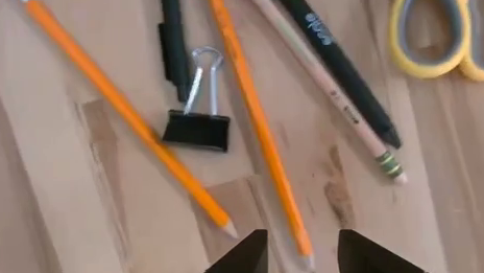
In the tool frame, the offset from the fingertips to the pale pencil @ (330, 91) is 0.017 meters to the right, 0.039 meters up and 0.085 meters forward.
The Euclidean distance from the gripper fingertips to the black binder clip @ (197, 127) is 0.099 meters.
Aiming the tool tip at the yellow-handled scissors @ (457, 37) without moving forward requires 0.076 meters to the right and 0.065 meters up.
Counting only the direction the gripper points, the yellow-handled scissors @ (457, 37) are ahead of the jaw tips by 0.079 meters.
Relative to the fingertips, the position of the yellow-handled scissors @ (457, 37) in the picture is higher.
